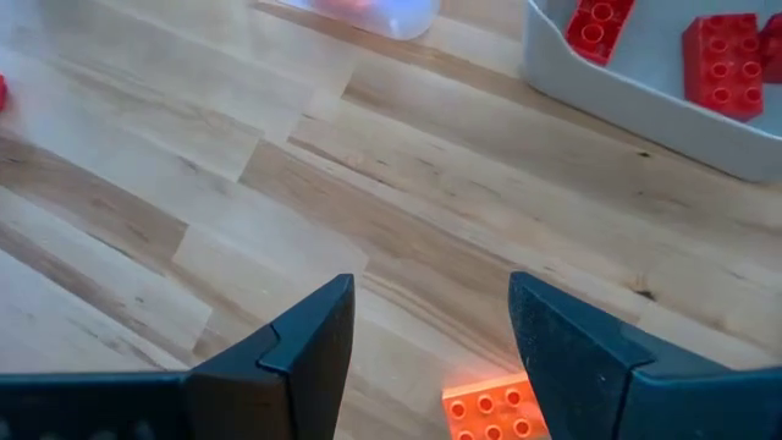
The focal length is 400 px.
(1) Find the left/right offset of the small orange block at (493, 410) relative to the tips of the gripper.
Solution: 4.2 cm to the right
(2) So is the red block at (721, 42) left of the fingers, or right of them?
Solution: right
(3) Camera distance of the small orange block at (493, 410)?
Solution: 22.4 cm
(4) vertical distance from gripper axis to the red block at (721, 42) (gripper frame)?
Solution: 7.4 cm up
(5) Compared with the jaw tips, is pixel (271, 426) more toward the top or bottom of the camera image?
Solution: bottom
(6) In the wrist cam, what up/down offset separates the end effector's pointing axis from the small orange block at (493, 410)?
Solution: 12.2 cm down
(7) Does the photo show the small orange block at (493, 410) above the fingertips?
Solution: no
